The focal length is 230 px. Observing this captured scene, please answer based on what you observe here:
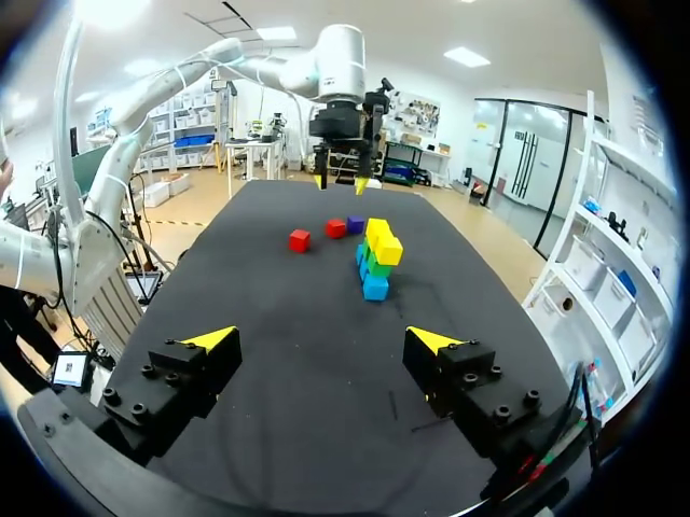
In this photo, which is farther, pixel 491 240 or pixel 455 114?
pixel 455 114

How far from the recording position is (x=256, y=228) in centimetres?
49.2

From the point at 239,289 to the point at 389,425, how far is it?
27.8 centimetres

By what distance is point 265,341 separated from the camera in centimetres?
25.7

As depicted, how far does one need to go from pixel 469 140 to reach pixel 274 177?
13.486 feet

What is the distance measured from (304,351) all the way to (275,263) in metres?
0.184

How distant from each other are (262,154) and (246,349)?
414.2 cm

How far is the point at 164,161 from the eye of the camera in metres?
3.644

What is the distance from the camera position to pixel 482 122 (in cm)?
335.6

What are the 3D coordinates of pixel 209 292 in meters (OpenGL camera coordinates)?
(-0.186, -0.063, -0.312)

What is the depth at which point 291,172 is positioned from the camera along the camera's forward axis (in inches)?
150.52

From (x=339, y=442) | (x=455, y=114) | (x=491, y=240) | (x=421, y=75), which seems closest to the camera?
(x=339, y=442)

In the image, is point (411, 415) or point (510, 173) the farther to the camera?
point (510, 173)

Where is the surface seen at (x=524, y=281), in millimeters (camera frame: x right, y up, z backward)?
(2026, -317, -1727)

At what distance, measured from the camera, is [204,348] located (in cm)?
7.3

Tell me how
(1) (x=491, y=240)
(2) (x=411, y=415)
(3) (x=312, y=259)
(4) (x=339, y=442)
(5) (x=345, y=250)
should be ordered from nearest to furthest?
(4) (x=339, y=442) < (2) (x=411, y=415) < (3) (x=312, y=259) < (5) (x=345, y=250) < (1) (x=491, y=240)

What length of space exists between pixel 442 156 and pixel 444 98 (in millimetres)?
1290

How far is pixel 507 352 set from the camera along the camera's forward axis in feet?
0.817

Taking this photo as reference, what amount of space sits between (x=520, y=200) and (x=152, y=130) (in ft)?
19.580

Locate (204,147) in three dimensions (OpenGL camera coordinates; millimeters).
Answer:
(-2529, 2097, -3717)

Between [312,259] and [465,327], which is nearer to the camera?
[465,327]

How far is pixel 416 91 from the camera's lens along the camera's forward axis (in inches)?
133.15

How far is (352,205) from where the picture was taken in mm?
666
